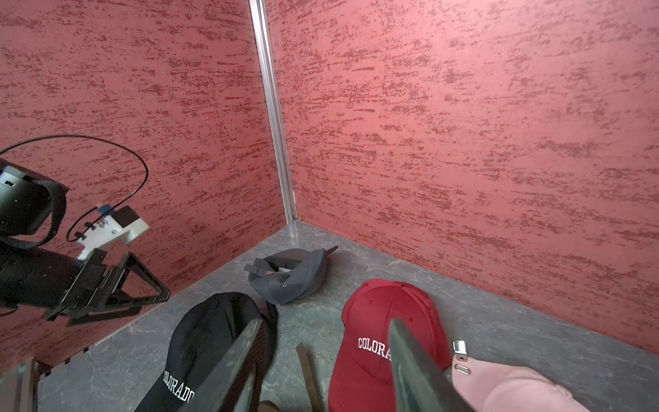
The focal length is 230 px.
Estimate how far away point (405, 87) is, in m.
0.504
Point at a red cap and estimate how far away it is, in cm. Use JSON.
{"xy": [383, 301], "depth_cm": 40.1}
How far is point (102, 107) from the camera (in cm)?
50.3
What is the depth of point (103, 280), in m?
0.283
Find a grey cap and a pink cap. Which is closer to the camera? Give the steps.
Grey cap: pixel (280, 286), depth ≈ 47.1 cm
Pink cap: pixel (497, 388), depth ≈ 30.3 cm
Comparison: 30.3 < 47.1
Closer to the camera: pink cap
